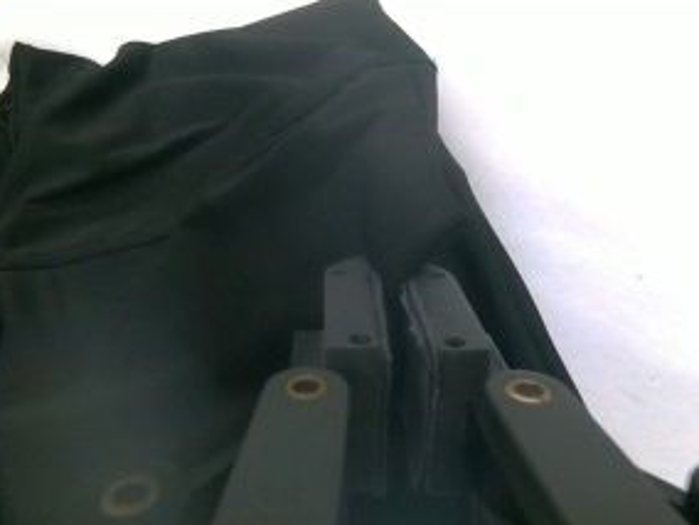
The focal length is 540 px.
range to the spot at [126, 235] ... 0.187 meters.
the spot at [535, 304] camera distance ... 0.157 meters.
measured depth of the spot at [611, 126] ... 0.203 meters.
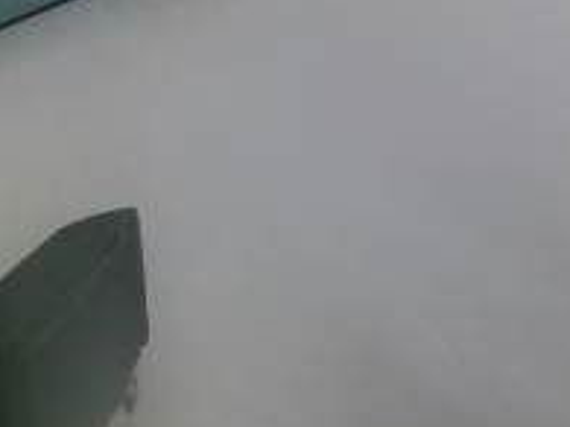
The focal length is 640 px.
range to the spot at [282, 282] ... 0.201 meters.
the spot at [501, 381] camera distance ... 0.169 meters.
measured depth of the spot at [390, 329] ... 0.185 meters.
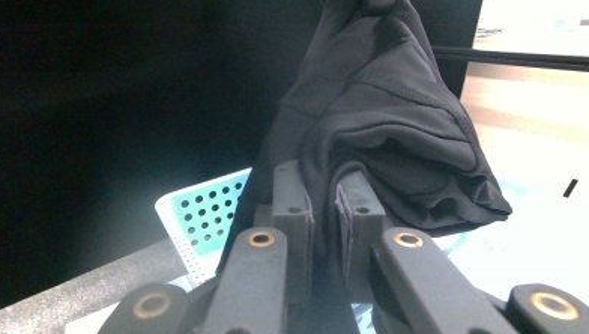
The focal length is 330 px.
range to the spot at [544, 203] ... 0.442 meters.
the spot at [305, 107] camera distance ... 0.163 meters.
measured depth of the spot at [472, 239] ... 0.357 meters.
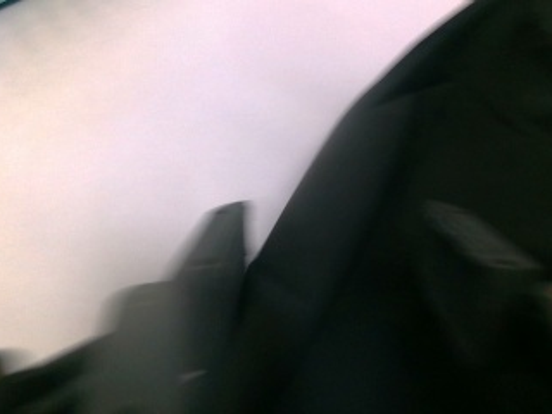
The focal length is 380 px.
range to the spot at [271, 325] ... 0.088 meters.
the spot at [425, 163] camera distance ... 0.114 meters.
measured depth of the spot at [232, 299] ... 0.081 meters.
